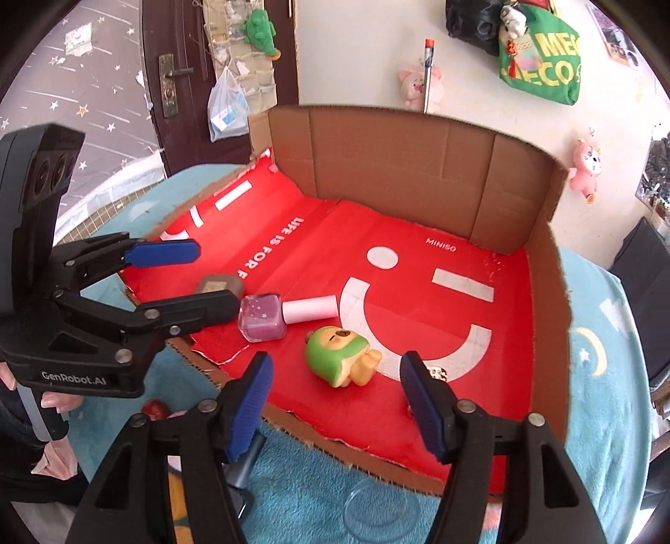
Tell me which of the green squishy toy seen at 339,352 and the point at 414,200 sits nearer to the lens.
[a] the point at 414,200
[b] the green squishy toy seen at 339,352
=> [b]
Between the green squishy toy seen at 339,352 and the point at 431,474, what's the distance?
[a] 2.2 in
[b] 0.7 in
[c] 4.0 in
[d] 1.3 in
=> [c]
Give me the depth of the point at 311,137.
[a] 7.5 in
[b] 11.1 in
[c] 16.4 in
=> [b]
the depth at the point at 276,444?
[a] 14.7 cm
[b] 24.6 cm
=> [a]
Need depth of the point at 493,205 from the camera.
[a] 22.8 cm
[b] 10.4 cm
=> [a]
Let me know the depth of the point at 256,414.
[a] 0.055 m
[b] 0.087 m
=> [b]
